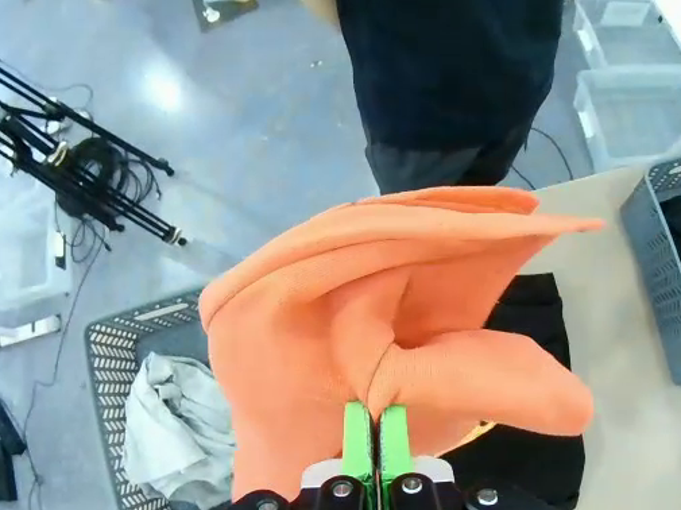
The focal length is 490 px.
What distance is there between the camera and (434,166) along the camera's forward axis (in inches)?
33.21

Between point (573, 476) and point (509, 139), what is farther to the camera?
point (509, 139)

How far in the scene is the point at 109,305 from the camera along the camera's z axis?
5.657 ft

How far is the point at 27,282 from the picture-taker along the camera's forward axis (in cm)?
182.9

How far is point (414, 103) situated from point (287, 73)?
4.293ft

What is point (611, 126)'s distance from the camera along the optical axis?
1519mm

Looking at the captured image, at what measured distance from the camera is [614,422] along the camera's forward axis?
55.6 cm

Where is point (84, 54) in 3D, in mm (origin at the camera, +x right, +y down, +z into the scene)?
(-1325, -1035, 2131)

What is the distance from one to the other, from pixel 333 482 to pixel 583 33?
6.351ft

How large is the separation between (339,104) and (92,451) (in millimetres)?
1608

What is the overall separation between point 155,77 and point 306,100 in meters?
0.748

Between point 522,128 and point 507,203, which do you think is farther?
point 522,128

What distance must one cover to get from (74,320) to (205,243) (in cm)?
65.1

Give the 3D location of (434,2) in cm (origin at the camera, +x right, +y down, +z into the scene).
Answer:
(9.9, -27.9, 48.1)

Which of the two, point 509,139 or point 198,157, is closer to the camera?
point 509,139

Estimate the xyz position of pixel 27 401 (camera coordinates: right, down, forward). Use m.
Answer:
(-1.335, 0.593, 1.704)

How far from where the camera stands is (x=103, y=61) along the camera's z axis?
2.081 metres

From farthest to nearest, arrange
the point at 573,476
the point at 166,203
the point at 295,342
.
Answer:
the point at 166,203 → the point at 573,476 → the point at 295,342

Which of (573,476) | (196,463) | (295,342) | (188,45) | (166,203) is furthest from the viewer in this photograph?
(188,45)

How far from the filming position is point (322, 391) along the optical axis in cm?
14.1

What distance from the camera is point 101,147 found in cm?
189.9

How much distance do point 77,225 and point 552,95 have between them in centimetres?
195.0

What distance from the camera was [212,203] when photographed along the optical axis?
5.714 feet
